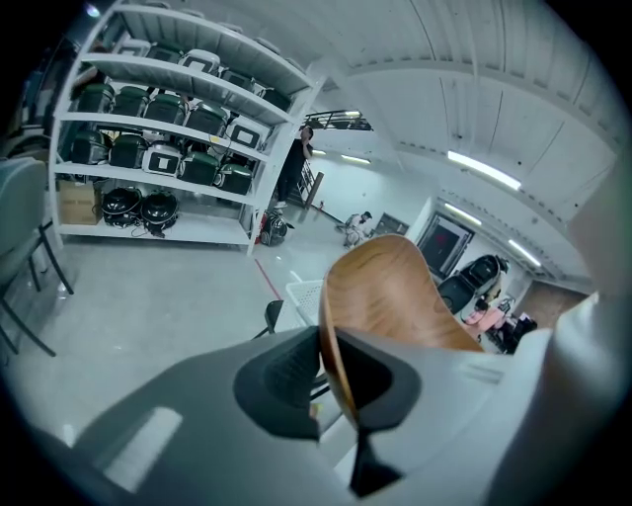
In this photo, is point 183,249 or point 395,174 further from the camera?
point 395,174

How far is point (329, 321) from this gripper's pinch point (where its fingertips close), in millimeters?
16

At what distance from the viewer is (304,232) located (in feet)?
10.075

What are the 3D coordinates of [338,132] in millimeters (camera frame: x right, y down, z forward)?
(533, -3763, 3895)

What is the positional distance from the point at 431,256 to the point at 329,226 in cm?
465.3

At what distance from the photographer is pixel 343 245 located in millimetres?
3718

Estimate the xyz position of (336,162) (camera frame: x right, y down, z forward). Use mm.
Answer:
(594, -3574, 5319)

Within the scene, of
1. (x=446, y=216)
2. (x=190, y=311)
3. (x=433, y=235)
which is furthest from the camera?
(x=433, y=235)

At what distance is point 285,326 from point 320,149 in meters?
6.784

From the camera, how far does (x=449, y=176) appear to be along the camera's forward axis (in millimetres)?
2730

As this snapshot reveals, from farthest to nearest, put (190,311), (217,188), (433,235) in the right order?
1. (433,235)
2. (217,188)
3. (190,311)

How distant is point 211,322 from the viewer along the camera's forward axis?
75.7 cm

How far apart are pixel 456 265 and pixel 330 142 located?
6734 millimetres

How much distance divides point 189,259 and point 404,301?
5.091ft

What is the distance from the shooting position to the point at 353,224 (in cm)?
367.8

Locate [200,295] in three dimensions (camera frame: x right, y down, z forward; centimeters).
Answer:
(-85.0, 30.3, 86.5)

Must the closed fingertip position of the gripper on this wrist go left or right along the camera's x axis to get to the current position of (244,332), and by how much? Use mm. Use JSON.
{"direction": "left", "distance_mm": 495}

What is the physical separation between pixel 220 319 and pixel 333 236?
335.2 centimetres

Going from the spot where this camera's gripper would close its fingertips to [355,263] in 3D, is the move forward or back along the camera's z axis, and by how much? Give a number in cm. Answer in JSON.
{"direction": "forward", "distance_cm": 5.1}

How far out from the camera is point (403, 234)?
3.779 m

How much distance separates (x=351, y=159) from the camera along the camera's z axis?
16.182 feet

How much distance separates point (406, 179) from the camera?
3763mm

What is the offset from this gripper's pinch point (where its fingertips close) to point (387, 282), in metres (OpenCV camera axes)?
(0.079, -0.016, 0.074)

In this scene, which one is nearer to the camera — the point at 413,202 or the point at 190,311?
the point at 190,311

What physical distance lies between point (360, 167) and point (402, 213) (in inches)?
89.41

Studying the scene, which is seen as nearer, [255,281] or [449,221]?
[255,281]

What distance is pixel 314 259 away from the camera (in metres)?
2.264
